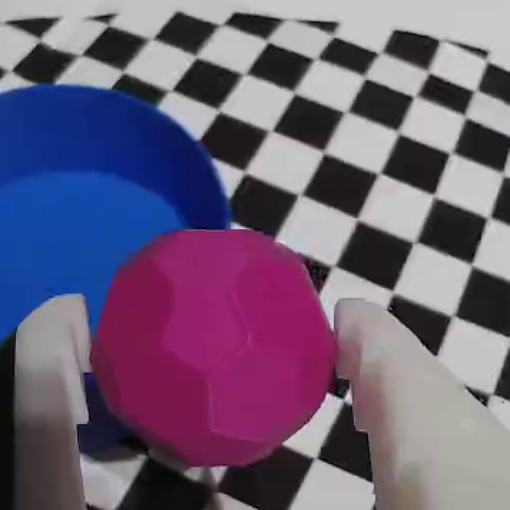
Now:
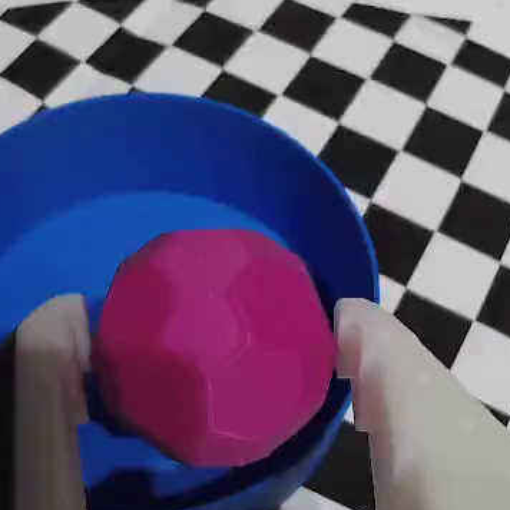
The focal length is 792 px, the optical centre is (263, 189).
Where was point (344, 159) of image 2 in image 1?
[222, 140]
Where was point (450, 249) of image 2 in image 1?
[313, 210]
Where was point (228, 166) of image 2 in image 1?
[123, 145]
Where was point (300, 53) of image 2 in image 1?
[187, 56]
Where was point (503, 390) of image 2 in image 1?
hidden
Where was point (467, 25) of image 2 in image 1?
[336, 25]
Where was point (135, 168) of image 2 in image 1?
[50, 151]
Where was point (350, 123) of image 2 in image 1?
[228, 111]
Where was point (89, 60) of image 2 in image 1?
[15, 70]
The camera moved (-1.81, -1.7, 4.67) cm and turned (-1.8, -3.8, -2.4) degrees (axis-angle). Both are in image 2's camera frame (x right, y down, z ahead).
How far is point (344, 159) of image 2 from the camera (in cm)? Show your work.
Same point in image 1: (222, 140)
Lens distortion: small
Corrected for the turn = (222, 140) rotated by (1.8, 3.8, 2.4) degrees = (277, 114)
Shift in x = 277 - 344 = -67 px
Pixels from centre = 277 - 263 = 14 px
Depth = (focal length · move right - pixels from centre · move ahead) / shift = (792 · (-1.81) - 14 · 4.67) / (-67) = (-1433.52 - 65.38) / (-67) = -1498.9 / (-67) = 22.4 cm
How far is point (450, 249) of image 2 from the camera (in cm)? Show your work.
Same point in image 1: (313, 210)
Lens distortion: too large to triangulate
Depth ≈ 20.9 cm
